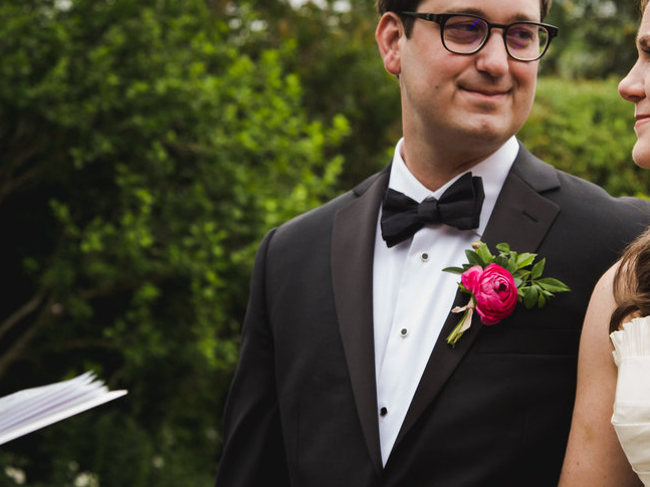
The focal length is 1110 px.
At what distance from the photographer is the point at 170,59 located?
891 cm

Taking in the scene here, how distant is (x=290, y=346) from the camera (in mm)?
2985

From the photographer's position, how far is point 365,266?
2.97 metres

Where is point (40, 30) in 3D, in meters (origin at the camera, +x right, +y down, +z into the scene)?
(-2.14, -1.61, 8.64)

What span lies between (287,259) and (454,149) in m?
0.57

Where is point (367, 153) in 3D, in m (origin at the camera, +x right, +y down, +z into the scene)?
(0.42, -0.89, 10.88)

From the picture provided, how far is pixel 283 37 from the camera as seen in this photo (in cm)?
1148

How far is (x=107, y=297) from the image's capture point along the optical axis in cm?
953

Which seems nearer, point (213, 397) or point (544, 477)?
point (544, 477)

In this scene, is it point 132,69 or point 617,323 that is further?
point 132,69

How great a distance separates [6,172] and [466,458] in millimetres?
7005

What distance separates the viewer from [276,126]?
9.19m

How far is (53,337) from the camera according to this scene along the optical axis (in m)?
9.10

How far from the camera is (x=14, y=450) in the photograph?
9237 millimetres

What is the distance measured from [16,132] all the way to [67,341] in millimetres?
1695

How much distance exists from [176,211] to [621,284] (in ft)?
21.9

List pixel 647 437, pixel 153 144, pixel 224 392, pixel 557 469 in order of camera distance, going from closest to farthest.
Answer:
pixel 647 437
pixel 557 469
pixel 153 144
pixel 224 392

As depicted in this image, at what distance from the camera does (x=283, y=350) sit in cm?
301

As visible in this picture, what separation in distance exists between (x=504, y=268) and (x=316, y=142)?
251 inches

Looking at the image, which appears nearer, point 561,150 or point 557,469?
point 557,469

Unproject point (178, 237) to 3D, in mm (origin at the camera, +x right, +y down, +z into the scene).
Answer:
(-1143, -47, 8853)

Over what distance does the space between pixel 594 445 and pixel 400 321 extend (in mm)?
655

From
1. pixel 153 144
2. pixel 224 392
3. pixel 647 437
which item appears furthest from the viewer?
pixel 224 392
